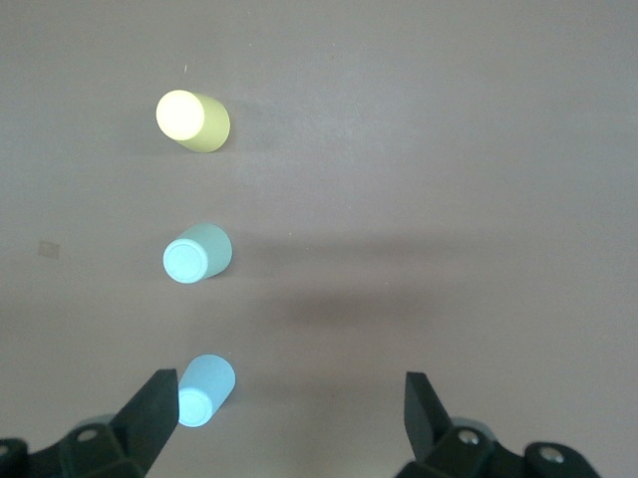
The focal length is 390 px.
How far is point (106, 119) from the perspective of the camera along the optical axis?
526 mm

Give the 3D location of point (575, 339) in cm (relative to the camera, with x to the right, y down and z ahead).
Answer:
(37.4, 14.5, 56.2)

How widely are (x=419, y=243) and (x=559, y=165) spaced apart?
21.7 centimetres

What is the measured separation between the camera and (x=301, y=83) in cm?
51.3

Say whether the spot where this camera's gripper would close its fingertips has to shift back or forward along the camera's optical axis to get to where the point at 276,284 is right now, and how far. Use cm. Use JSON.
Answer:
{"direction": "forward", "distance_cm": 39.5}

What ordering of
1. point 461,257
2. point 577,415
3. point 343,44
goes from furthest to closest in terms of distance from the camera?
point 577,415, point 461,257, point 343,44

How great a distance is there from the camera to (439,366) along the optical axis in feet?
1.881

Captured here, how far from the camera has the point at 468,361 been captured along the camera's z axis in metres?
0.571

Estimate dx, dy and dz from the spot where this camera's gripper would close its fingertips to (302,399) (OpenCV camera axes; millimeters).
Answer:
(-18, 184, 424)

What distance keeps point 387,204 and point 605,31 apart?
0.355 m

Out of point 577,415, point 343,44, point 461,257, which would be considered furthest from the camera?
point 577,415

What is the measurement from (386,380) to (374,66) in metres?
0.449

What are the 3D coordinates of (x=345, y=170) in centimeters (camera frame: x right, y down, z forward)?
(3.3, -9.6, 53.0)

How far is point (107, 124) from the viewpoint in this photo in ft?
1.730

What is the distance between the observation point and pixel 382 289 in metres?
0.556

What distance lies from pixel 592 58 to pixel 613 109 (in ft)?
0.239

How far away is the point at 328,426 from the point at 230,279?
0.900 ft

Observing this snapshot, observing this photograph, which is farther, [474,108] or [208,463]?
[208,463]

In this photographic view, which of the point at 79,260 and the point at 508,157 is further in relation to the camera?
the point at 79,260

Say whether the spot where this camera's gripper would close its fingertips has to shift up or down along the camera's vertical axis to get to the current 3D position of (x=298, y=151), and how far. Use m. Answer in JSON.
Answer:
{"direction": "up", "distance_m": 0.181}

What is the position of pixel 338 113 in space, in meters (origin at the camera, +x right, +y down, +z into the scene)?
(0.023, -0.172, 0.518)

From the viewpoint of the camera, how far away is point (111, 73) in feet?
1.691

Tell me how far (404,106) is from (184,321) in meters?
0.438

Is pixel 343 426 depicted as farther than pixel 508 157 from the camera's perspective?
Yes

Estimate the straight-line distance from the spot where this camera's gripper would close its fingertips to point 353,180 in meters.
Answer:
0.398

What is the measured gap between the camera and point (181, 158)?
1.749ft

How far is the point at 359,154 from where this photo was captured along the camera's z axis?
1.726 feet
